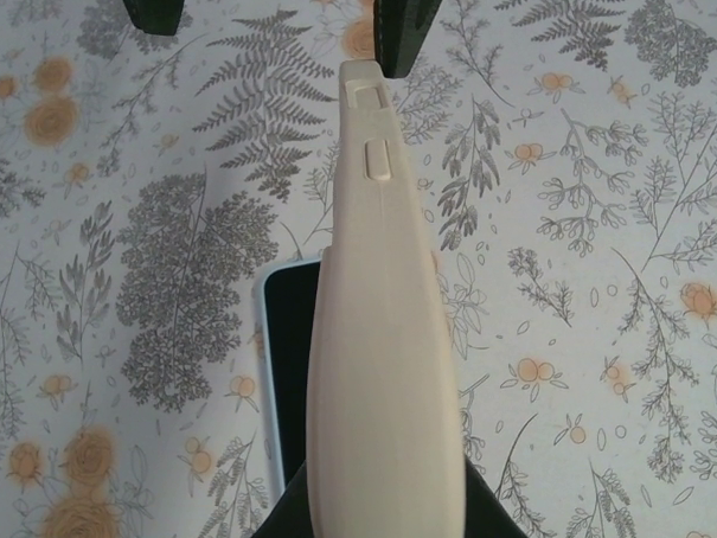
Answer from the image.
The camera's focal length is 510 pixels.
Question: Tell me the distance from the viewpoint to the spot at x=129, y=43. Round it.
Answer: Its depth is about 39 centimeters.

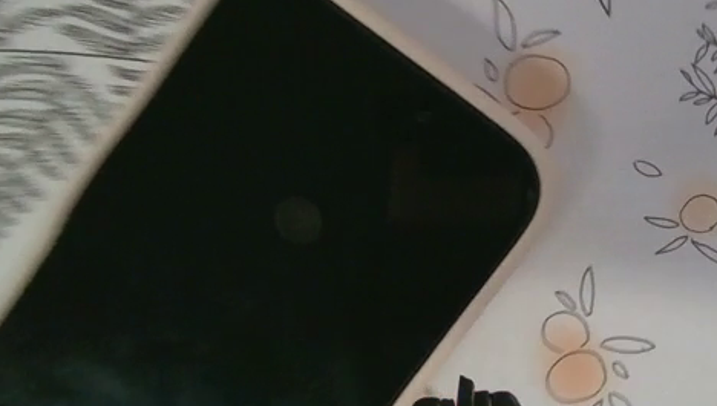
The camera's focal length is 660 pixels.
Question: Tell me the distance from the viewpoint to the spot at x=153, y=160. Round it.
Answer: Its depth is about 13 centimeters.

